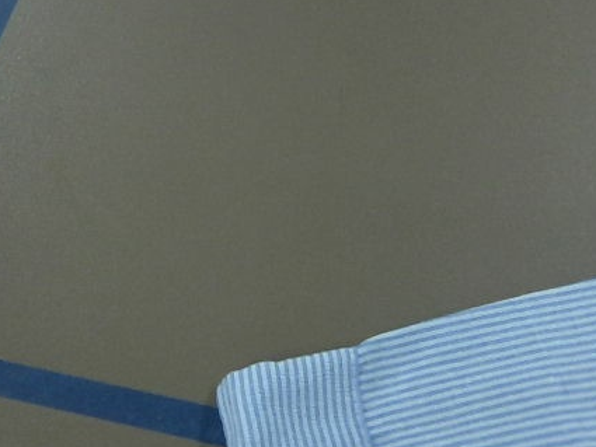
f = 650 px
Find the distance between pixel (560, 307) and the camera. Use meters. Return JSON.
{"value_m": 0.196}

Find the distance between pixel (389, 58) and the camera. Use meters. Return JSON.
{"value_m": 0.233}

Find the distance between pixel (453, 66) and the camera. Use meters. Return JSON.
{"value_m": 0.232}

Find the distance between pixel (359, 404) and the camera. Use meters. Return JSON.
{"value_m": 0.180}

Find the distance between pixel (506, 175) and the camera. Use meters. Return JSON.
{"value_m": 0.215}

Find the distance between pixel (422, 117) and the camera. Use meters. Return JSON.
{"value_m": 0.223}

